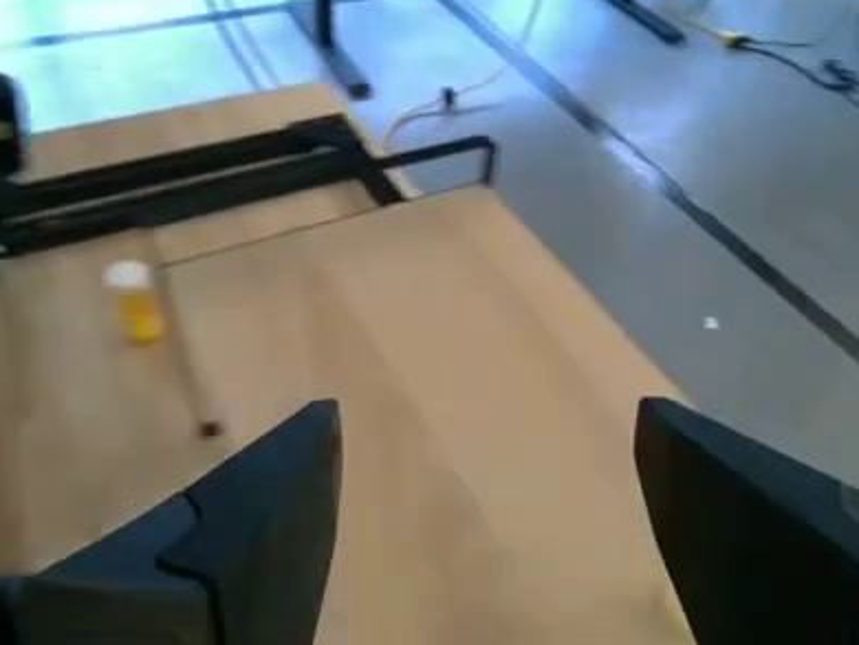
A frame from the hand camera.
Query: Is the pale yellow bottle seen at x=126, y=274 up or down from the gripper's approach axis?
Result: Go down.
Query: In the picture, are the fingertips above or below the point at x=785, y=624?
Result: The fingertips appear above the point at x=785, y=624 in the picture.
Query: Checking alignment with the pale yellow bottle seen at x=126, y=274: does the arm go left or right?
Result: Left, as far as I can tell.
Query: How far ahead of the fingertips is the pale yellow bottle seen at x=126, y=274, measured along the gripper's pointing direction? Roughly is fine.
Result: Approximately 15 in.
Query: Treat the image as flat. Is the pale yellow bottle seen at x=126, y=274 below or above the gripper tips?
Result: In the image, the pale yellow bottle seen at x=126, y=274 is above the gripper tips.
